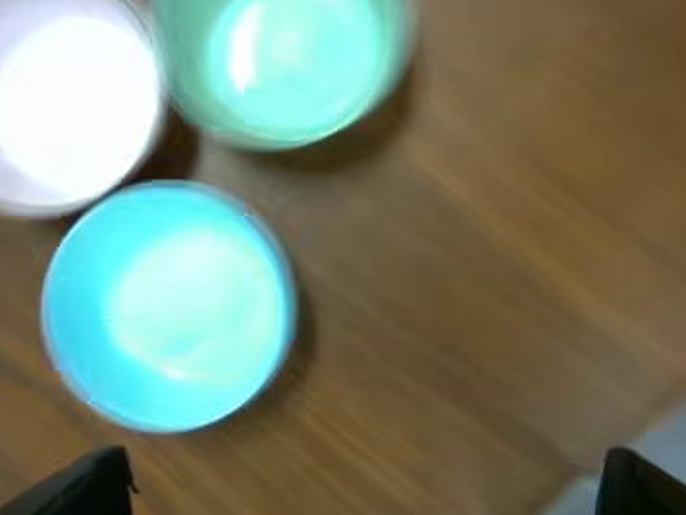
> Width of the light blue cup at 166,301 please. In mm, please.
~132 millimeters.
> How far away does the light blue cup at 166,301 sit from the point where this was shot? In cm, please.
~34.5 centimeters.
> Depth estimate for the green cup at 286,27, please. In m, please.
~0.342 meters.
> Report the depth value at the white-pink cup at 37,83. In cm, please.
~34.0 centimeters.
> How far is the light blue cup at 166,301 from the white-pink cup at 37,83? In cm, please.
~13.8 centimeters.
